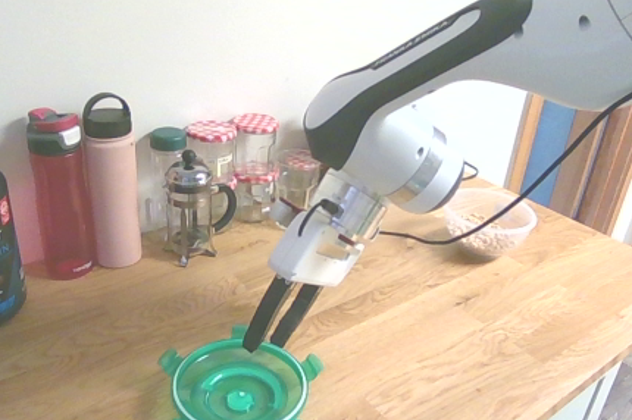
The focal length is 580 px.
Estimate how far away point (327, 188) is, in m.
0.688
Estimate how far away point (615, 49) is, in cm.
41.3
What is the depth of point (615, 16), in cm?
40.7
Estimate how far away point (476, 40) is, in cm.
45.9
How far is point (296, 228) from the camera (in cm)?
63.0
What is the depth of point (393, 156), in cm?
57.4
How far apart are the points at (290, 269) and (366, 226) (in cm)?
11.8
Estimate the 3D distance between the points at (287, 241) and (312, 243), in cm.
2.7
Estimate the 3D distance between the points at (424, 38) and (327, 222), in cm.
22.4
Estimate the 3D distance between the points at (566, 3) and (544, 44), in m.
0.033
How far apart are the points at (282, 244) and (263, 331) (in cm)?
11.2
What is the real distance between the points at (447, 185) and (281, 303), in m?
0.227
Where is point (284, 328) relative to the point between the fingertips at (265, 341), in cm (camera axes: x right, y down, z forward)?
2.3, -0.8, 3.7
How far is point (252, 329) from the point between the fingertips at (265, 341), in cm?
5.2
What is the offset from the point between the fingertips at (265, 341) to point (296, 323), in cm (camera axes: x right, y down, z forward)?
3.8, -1.5, 3.3
